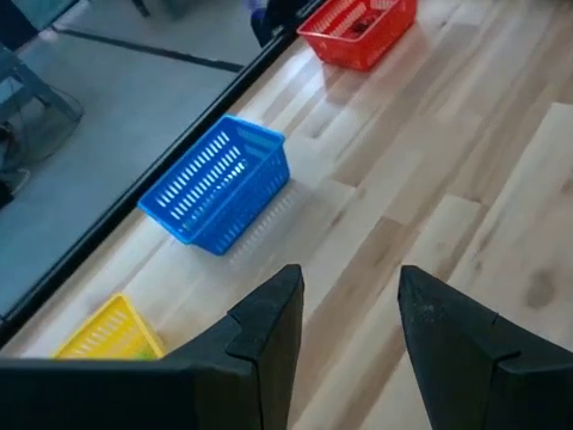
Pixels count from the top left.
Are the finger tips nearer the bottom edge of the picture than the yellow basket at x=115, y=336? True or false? false
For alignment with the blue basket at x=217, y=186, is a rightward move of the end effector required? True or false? false
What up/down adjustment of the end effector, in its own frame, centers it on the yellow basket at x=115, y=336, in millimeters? 180 mm down
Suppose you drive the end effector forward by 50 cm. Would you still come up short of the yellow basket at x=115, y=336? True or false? false
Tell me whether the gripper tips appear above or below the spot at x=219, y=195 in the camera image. below
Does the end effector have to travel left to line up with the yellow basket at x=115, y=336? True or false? true
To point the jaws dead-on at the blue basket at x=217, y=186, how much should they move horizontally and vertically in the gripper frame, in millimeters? 141 mm left; 75 mm down
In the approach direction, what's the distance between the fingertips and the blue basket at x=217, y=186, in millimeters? roughly 377 mm
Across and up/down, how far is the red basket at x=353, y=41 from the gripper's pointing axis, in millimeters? 30 mm right; 98 mm up
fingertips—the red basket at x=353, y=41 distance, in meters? roughly 0.440 m
